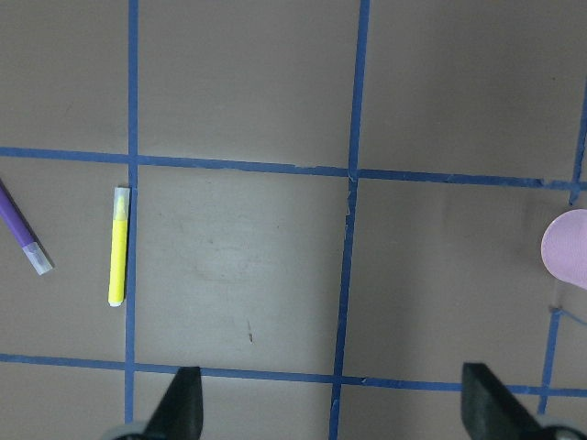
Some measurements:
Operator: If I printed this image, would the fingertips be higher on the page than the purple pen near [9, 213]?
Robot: no
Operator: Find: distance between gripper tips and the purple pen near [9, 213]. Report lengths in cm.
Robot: roughly 44.7 centimetres
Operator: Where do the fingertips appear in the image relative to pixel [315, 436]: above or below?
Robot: above
